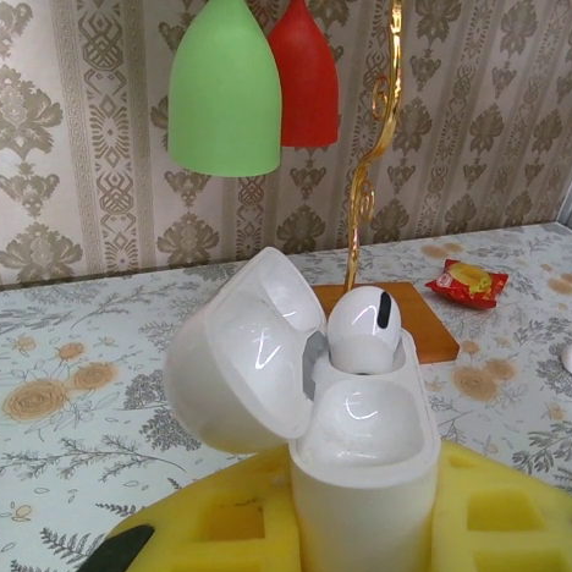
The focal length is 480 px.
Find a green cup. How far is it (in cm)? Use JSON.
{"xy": [224, 86], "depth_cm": 31.1}
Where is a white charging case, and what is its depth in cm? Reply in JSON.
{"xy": [358, 452], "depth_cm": 6.4}
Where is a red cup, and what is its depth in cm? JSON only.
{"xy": [304, 72], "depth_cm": 41.0}
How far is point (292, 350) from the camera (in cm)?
7.2
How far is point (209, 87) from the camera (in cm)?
31.0
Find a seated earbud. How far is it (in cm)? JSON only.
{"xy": [363, 326], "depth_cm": 8.9}
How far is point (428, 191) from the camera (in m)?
0.694
